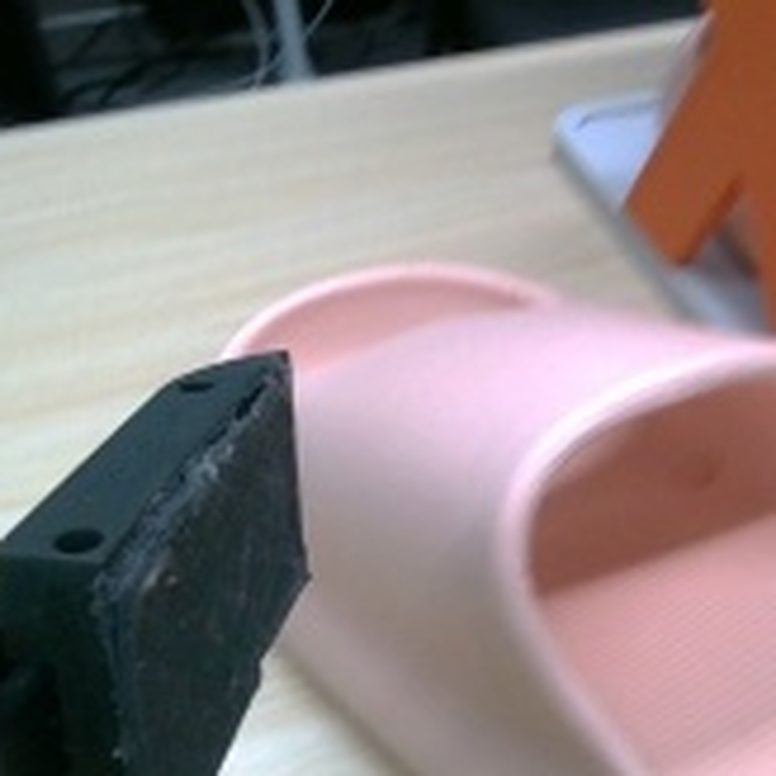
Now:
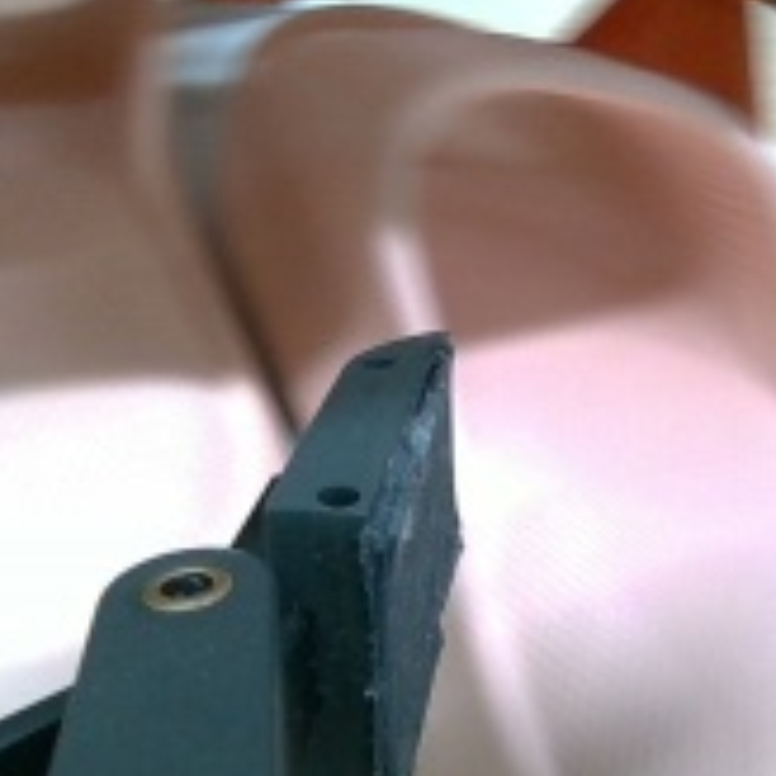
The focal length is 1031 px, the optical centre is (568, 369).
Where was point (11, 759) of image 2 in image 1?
on the gripper
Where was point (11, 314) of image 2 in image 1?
out of view
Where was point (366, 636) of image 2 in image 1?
on the gripper
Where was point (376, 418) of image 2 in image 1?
on the gripper
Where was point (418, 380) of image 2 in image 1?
on the gripper
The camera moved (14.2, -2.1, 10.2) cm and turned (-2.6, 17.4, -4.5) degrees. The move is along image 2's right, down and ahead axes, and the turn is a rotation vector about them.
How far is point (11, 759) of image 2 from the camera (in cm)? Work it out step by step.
Match in image 1: it moves with the camera, so can't triangulate
Depth ≈ 6.4 cm
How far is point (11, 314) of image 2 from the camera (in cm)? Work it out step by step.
Match in image 1: out of view, so can't triangulate
Depth ≈ 17.5 cm
